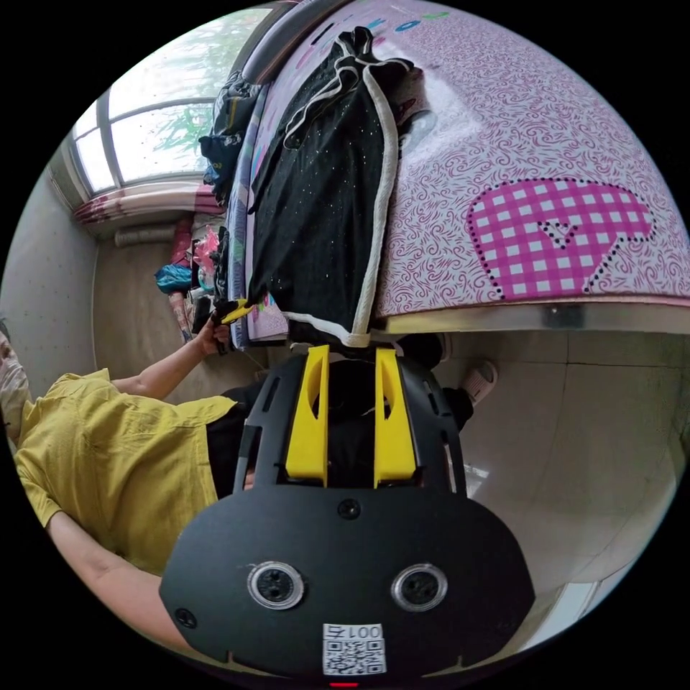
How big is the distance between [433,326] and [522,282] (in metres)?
0.08

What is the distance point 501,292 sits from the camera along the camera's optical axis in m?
0.11

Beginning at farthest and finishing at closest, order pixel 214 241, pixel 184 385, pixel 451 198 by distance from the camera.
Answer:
pixel 184 385 > pixel 214 241 > pixel 451 198

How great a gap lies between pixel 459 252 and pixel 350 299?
0.13 meters

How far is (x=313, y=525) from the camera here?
0.04 m

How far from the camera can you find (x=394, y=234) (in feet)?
0.57

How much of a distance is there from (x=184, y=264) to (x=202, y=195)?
834 millimetres

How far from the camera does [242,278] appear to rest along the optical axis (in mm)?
930

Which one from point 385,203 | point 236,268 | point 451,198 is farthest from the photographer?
point 236,268

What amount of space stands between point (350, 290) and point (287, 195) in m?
0.30

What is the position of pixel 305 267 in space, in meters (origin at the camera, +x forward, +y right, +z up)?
(0.311, -0.069, 0.137)

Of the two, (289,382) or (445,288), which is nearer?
(289,382)

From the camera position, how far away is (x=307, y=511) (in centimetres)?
4.3

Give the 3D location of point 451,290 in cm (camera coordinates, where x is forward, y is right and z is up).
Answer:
(13.8, 7.7, 4.7)

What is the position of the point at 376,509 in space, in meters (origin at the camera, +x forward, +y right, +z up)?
(0.044, 0.007, -0.041)

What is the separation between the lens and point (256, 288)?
554 mm

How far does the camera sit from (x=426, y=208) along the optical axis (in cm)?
14.0

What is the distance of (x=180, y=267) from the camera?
1.78 meters

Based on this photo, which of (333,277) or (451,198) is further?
(333,277)

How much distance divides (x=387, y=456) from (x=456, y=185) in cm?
18.4

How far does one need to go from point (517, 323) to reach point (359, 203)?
19.5cm

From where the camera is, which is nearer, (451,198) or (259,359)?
(451,198)

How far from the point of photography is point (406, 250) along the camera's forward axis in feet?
0.54
